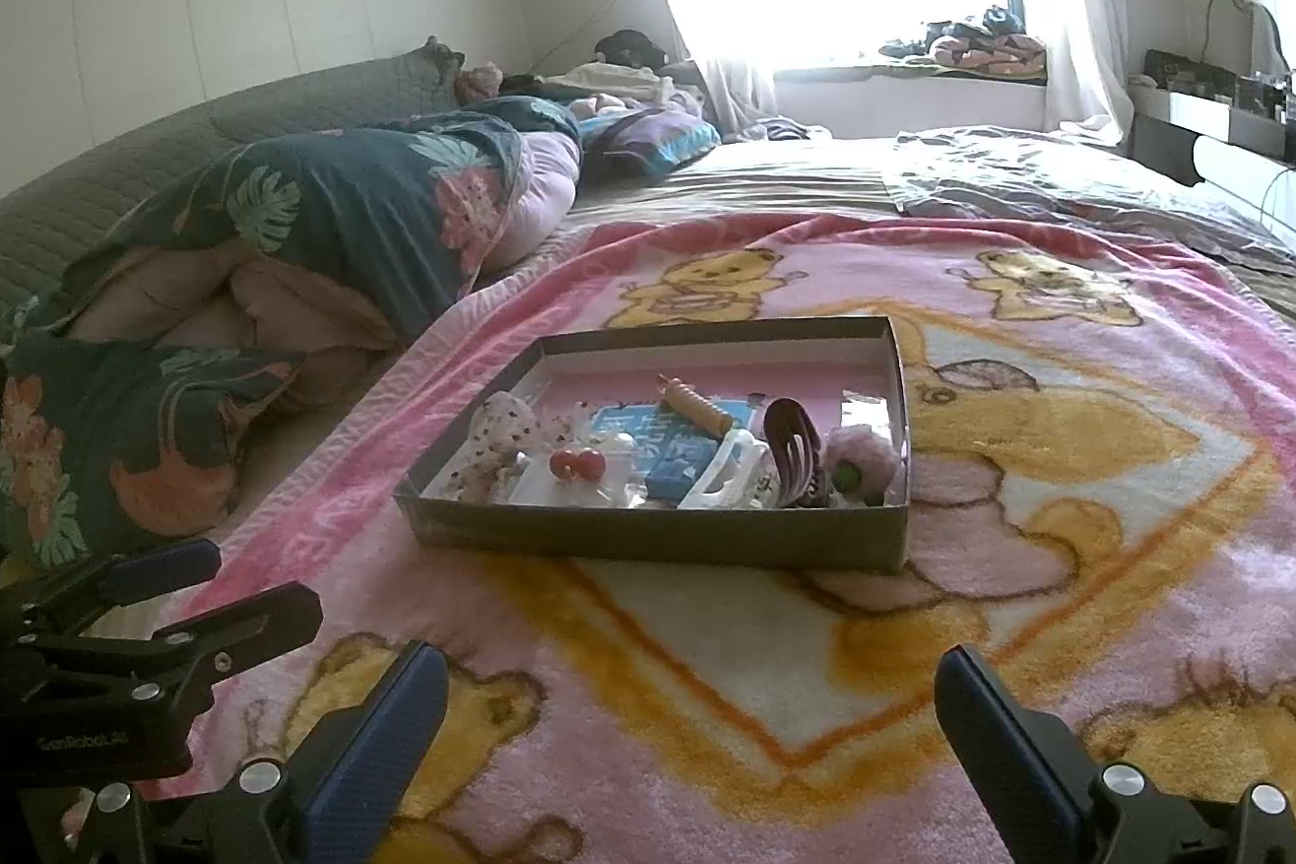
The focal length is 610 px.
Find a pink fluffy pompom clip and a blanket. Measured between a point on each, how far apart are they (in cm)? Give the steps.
Pink fluffy pompom clip: at (857, 455), depth ≈ 28.5 cm
Blanket: at (687, 842), depth ≈ 19.1 cm
Offset across the image ≈ 16.5 cm
Depth offset = 28.5 − 19.1 = 9.4 cm
Distance = √(offset across the image² + depth offset²) = √(16.5² + 9.4²) = 19.0 cm
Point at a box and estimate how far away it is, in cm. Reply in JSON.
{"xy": [819, 358], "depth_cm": 46.0}
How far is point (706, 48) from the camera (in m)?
2.26
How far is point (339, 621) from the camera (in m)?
0.32
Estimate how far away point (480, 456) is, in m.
0.38
